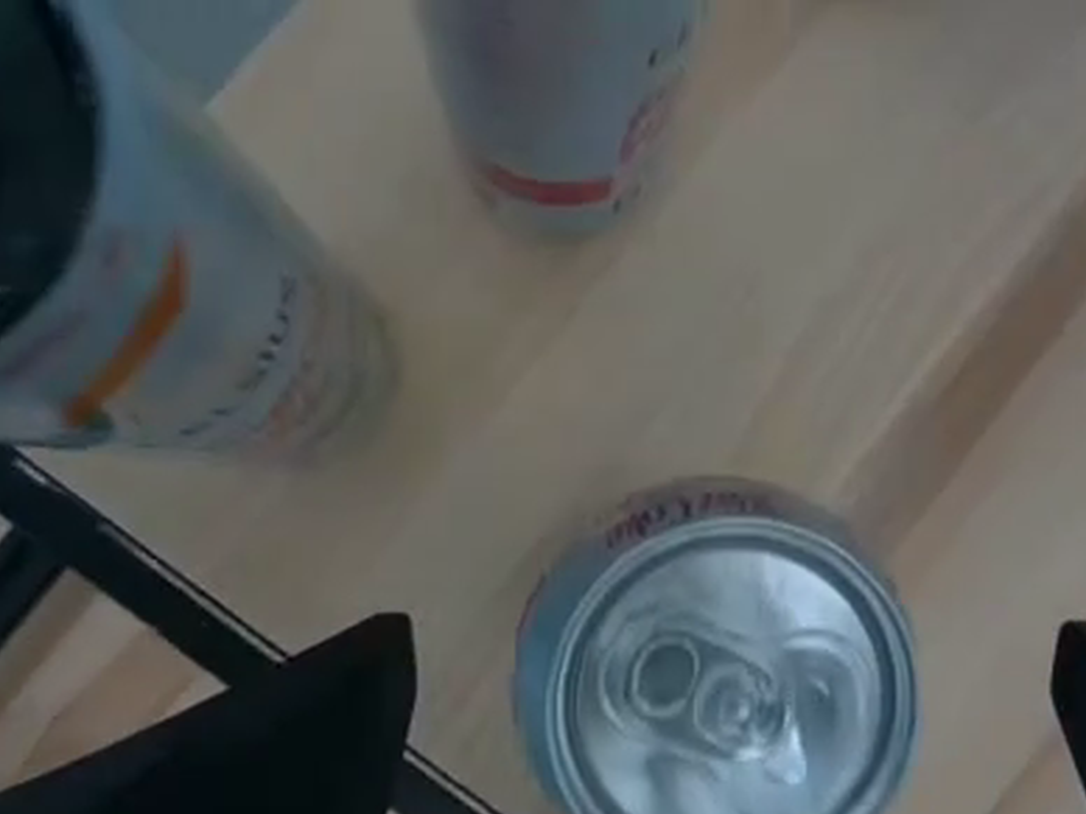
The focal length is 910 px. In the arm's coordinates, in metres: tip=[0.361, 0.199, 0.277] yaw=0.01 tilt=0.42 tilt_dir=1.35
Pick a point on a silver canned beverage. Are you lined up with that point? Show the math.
Silver canned beverage: pixel (712, 639)
Spot straight below the gripper: (737, 656)
Gap right in the image ≈ -0.004 m
Gap up in the image ≈ 0.003 m
Image right, in the arm's axes = (cos(yaw), sin(yaw)) = (cos(0.01), sin(0.01)) = (1.000, 0.010)
Image up, in the arm's axes = (-sin(yaw), cos(yaw)) = (-0.010, 1.000)
Move = gap right × image right + gap up × image up = -0.004 × (1.000, 0.010) + 0.003 × (-0.010, 1.000) = (-0.004, 0.003) m
Target = tip + move = (0.361, 0.199) + (-0.004, 0.003) = (0.357, 0.202) m
Length of the move = √((-0.004)² + 0.003²) = 0.005 m
Lined up (within 0.02 m)? 0.005 < 0.02, so yes
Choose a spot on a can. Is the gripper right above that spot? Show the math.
Can: pixel (555, 71)
Spot straight below the gripper: (737, 656)
Gap right in the image ≈ -0.026 m
Gap up in the image ≈ 0.094 m
Image right, in the arm's axes = (cos(yaw), sin(yaw)) = (cos(0.01), sin(0.01)) = (1.000, 0.010)
Image up, in the arm's axes = (-sin(yaw), cos(yaw)) = (-0.010, 1.000)
Move = gap right × image right + gap up × image up = -0.026 × (1.000, 0.010) + 0.094 × (-0.010, 1.000) = (-0.027, 0.094) m
Target = tip + move = (0.361, 0.199) + (-0.027, 0.094) = (0.334, 0.293) m
Length of the move = √((-0.027)² + 0.094²) = 0.098 m
Lined up (within 0.02 m)? 0.098 ≥ 0.02, so no
